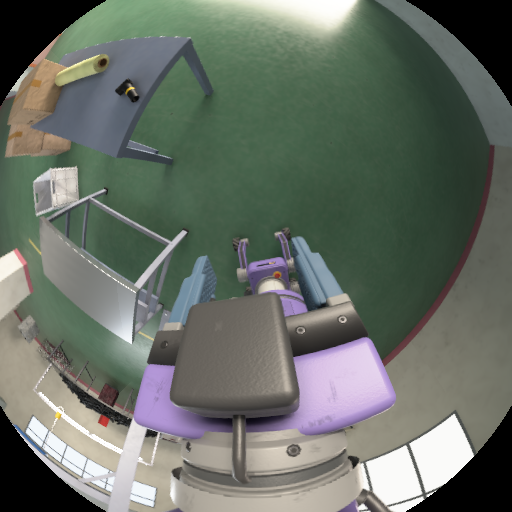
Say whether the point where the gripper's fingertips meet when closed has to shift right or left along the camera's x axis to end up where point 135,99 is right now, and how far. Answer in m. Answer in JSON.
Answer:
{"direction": "left", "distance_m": 0.519}

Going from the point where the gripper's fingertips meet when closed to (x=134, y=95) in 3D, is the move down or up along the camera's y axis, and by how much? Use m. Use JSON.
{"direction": "up", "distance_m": 0.672}

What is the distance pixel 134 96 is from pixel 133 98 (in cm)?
4.5

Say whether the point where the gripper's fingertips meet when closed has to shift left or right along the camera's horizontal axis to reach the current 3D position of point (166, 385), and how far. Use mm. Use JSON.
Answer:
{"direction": "left", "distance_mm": 30}

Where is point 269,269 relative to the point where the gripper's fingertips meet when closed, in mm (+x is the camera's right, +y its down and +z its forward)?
(80, 73, 846)

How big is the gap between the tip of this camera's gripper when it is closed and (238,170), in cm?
117.2

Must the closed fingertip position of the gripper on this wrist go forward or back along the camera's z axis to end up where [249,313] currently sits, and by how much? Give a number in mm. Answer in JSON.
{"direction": "back", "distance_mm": 109}

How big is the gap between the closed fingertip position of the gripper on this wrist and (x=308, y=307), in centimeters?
6.8

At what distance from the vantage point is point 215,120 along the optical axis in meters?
1.001

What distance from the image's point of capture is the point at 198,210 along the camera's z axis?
4.119 feet

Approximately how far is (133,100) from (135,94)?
0.121 ft

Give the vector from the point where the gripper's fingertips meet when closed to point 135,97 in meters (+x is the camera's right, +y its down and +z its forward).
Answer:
(-0.521, -0.694, 0.267)

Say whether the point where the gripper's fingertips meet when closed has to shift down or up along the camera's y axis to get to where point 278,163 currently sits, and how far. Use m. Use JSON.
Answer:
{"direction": "up", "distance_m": 0.657}

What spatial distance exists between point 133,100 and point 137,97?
0.022 m

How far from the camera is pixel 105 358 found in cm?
214.3

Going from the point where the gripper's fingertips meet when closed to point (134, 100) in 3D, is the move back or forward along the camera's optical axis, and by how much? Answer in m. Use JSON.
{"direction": "forward", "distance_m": 0.271}

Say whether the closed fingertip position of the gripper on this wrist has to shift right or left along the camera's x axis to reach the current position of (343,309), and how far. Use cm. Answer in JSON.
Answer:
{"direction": "right", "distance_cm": 4.1}

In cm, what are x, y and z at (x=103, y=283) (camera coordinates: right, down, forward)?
(-78.6, 14.2, 67.7)

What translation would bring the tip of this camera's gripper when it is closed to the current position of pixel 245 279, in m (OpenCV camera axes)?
(-0.061, 0.141, 0.933)

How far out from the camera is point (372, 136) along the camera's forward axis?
3.345ft
